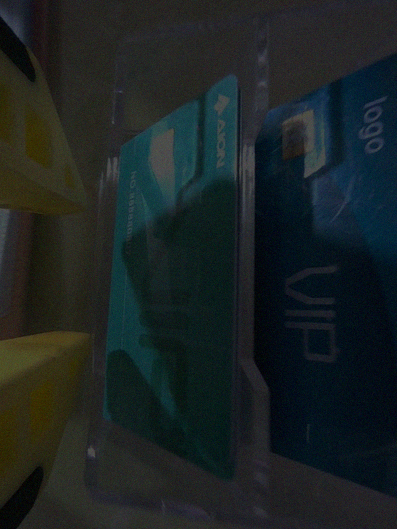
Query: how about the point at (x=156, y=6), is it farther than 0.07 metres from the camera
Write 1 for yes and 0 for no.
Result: 1
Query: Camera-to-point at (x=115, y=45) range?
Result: ~0.128 metres
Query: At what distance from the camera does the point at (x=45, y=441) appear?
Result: ~0.065 metres
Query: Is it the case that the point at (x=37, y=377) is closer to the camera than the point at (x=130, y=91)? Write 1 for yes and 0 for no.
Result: 1
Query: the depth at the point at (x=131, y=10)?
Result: ~0.130 metres
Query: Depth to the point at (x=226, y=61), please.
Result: ~0.126 metres
